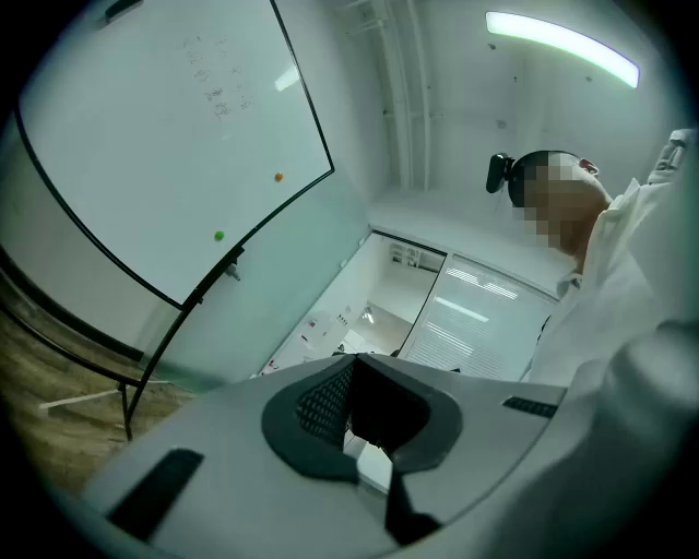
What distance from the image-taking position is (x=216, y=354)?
105.8 cm

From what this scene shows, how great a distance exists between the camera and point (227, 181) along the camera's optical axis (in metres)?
0.441

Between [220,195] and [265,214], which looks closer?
[220,195]

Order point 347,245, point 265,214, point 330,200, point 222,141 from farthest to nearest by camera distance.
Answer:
point 347,245 → point 330,200 → point 265,214 → point 222,141

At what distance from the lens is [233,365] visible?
1.196 metres

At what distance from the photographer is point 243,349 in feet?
4.071

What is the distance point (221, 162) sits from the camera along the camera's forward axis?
395 mm

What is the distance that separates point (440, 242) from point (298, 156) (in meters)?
1.461

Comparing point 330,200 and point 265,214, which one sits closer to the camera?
point 265,214

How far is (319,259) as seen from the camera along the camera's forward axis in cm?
160.3

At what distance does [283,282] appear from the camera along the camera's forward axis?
4.497 ft

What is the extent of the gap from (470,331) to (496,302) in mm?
353

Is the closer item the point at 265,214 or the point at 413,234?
the point at 265,214

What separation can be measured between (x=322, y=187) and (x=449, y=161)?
5.311 feet

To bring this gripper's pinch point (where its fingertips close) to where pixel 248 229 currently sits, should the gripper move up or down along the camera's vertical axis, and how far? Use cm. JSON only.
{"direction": "up", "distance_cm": 22.9}

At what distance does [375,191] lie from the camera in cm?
200.4

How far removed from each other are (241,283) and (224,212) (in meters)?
0.761

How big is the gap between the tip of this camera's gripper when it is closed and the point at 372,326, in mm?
3228

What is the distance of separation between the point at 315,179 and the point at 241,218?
1.255 ft

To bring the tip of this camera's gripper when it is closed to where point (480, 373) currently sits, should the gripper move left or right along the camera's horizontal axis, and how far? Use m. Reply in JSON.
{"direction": "right", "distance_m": 0.929}

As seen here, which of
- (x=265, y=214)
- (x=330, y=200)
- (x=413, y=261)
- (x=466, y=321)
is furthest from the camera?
(x=413, y=261)

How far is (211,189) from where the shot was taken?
41.0 cm

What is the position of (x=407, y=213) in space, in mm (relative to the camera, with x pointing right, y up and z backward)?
(692, 729, -1824)

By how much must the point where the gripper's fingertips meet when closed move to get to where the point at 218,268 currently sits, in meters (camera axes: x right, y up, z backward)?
(-0.500, 0.080, -0.420)

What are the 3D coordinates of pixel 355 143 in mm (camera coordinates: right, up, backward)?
(63, 1341, -1420)

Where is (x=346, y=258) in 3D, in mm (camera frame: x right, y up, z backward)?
(-29, 197, -1915)

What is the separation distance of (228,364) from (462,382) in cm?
172.7
